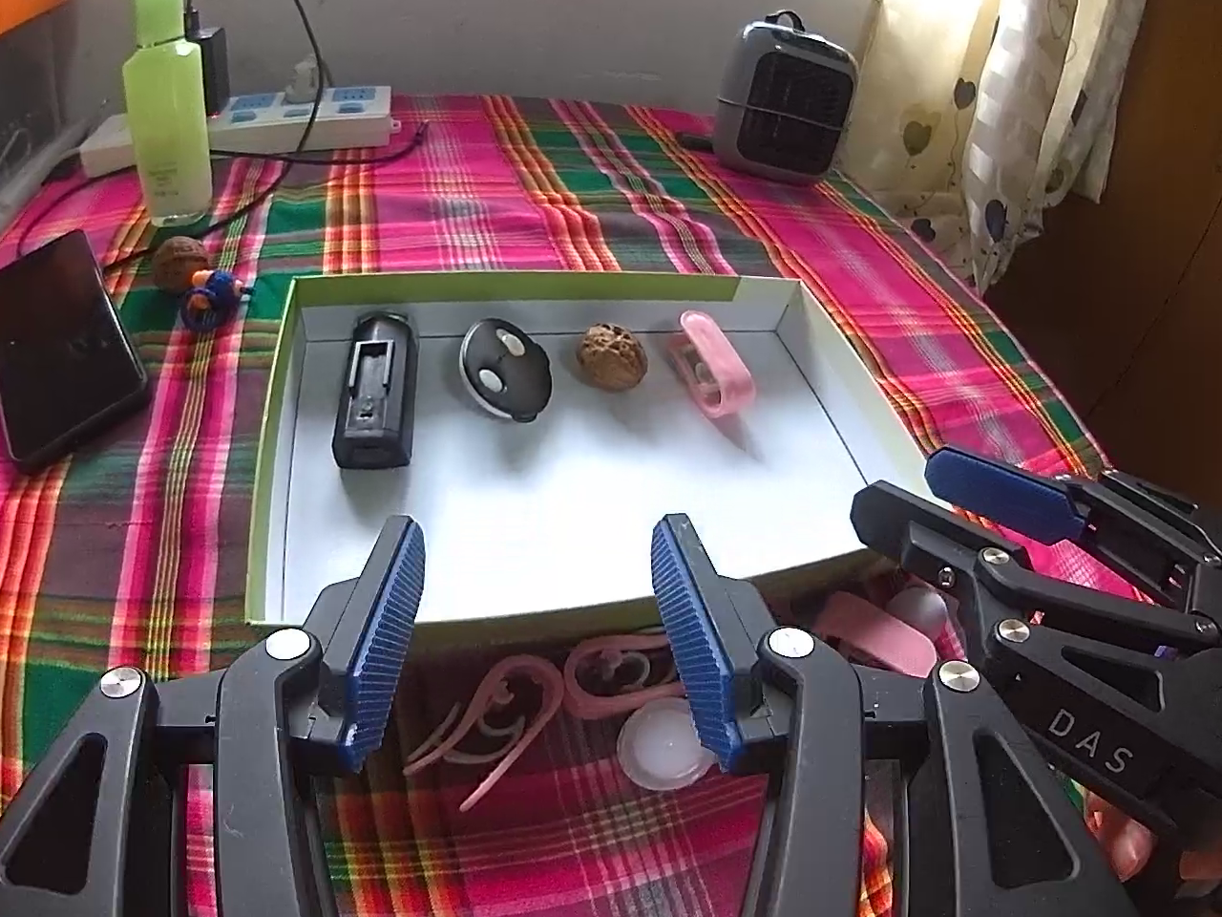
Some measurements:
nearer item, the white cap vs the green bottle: The white cap
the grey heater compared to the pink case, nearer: The pink case
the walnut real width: 3.0 cm
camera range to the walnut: 23.5 cm
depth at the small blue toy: 23.5 cm
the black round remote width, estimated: 4.1 cm
